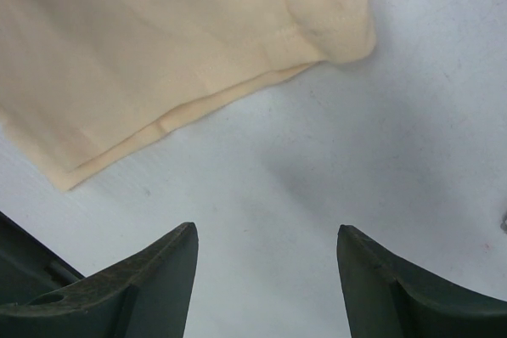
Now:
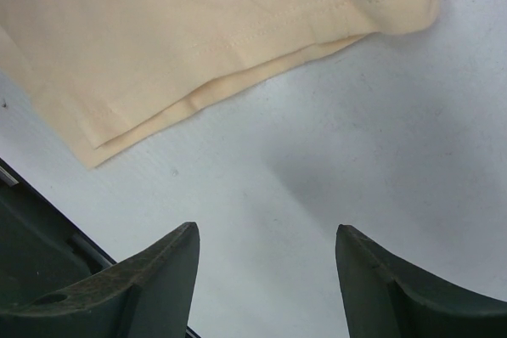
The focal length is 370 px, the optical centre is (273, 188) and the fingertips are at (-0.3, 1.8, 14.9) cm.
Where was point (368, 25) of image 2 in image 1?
[316, 55]
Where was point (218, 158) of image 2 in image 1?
[188, 176]
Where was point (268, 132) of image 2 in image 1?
[233, 149]
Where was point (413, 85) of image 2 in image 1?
[358, 100]
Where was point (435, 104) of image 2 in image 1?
[378, 114]
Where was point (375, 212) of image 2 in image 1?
[338, 216]
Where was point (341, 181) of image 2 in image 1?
[304, 189]
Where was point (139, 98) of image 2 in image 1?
[111, 124]
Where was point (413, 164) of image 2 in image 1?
[365, 169]
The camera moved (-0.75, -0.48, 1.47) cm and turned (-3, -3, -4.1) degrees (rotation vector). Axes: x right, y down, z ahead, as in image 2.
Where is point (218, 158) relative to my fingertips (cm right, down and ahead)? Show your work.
In image 1: (188, 176)
Lens distortion: small
With the camera's turn undone = (188, 176) rotated by (3, 3, 4.1) degrees = (210, 151)
Disparity in x = 210 - 218 = -8 px, too small to triangulate
Estimated depth ~ 20.2 cm
Right of the camera = (x - centre x) * depth / focal length = (218 - 273) * 20.2 / 370 = -3.0 cm
Down from the camera = (y - centre y) * depth / focal length = (158 - 188) * 20.2 / 370 = -1.6 cm
Offset = (right, down, depth) - fingertips = (-3.0, -1.6, 20.2) - (-0.3, 1.8, 14.9) = (-2.7, -3.4, 5.3) cm
Between the fingers? no
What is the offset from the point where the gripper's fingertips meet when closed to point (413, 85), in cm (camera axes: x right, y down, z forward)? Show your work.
In image 1: (358, 100)
Lens distortion: small
With the camera's turn undone = (358, 100) rotated by (3, 3, 4.1) degrees = (387, 85)
Disparity in x = 387 - 413 = -26 px
Pixels from centre = 387 - 273 = 114 px
Depth = (focal length * move right - pixels from centre * move ahead) / disparity = (370 * (-0.75) - 114 * 1.47) / (-26) = (-277.5 - 167.58) / (-26) = -445.08 / (-26) = 17.1 cm
Right of the camera = (x - centre x) * depth / focal length = (413 - 273) * 17.1 / 370 = 6.5 cm
Down from the camera = (y - centre y) * depth / focal length = (85 - 188) * 17.1 / 370 = -4.8 cm
Offset = (right, down, depth) - fingertips = (6.5, -4.8, 17.1) - (-0.3, 1.8, 14.9) = (6.8, -6.6, 2.2) cm
Between the fingers? no
